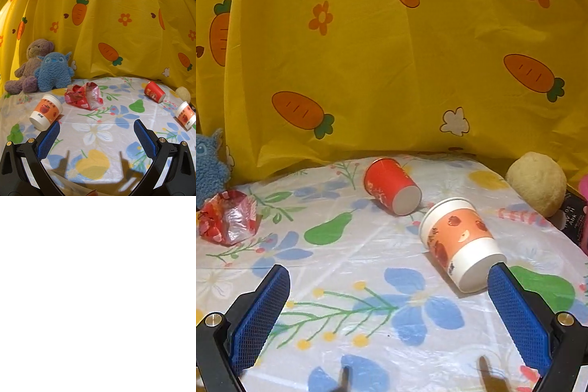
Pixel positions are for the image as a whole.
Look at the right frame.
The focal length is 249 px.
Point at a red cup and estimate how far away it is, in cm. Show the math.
Position in the image: (392, 186)
Edge pixels: (371, 164), (414, 211)
Span in the image = sqrt((414 - 371)**2 + (211 - 164)**2) = 64 px
Actual span ~ 10.2 cm
Depth = focal length * actual span / span in the image = 249 * 10.2 / 64 = 39.7 cm
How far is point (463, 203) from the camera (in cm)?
25.5
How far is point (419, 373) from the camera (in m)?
0.16
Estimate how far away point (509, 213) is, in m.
0.34
